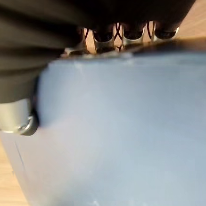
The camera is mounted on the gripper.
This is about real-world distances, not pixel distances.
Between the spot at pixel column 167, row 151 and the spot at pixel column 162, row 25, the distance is 6.9 centimetres.
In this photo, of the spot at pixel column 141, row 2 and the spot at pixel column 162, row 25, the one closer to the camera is the spot at pixel column 141, row 2.
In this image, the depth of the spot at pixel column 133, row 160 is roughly 7.8 centimetres.
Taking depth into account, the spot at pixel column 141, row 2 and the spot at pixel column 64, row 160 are 11.1 centimetres apart.
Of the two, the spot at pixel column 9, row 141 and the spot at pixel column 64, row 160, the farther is the spot at pixel column 9, row 141.
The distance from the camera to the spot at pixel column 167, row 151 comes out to 6.7 centimetres.
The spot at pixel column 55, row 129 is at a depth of 10.8 centimetres.
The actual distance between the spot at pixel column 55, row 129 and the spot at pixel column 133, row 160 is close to 6.0 centimetres.
